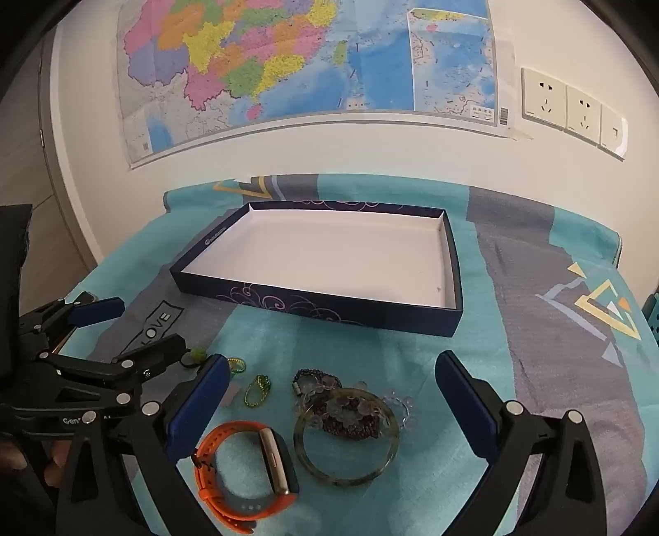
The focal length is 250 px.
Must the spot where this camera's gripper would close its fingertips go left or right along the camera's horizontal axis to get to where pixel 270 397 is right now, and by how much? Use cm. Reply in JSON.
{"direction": "left", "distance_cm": 4.3}

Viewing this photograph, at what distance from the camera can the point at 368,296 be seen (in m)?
0.232

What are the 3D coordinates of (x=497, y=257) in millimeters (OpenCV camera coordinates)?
(203, -34, 258)

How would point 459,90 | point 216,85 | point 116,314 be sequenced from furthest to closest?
point 216,85, point 459,90, point 116,314

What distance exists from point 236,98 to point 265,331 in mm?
434

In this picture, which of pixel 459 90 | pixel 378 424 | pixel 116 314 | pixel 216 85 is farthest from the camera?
pixel 216 85

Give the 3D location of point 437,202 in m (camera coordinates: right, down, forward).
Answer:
(0.170, -0.131, 0.361)

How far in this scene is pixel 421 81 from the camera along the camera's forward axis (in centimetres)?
26.6

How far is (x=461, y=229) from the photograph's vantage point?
305mm

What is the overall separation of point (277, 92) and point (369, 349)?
1.402ft

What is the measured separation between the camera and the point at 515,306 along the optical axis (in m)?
0.199

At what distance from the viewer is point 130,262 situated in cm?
34.1

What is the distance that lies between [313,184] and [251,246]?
0.557 ft

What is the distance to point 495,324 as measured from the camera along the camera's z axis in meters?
0.188

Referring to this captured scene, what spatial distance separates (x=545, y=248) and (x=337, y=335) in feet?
1.063

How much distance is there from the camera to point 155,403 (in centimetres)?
6.3

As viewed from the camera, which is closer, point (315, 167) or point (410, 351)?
point (410, 351)

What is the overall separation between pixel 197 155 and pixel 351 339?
0.531 meters

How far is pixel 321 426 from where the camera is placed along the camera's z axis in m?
0.140

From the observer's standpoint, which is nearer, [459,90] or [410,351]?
[410,351]

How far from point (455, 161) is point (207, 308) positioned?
0.401m

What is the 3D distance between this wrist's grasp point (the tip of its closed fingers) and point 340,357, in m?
0.060

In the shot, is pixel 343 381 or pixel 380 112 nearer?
pixel 343 381

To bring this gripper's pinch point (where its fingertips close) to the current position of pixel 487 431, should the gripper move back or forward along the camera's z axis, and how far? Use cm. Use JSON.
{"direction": "back", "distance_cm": 7.0}

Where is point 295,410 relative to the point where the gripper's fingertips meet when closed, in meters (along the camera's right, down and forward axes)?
(-0.025, 0.048, 0.025)

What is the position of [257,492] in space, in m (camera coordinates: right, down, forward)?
(-0.044, 0.125, 0.109)

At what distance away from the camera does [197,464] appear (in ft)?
0.368
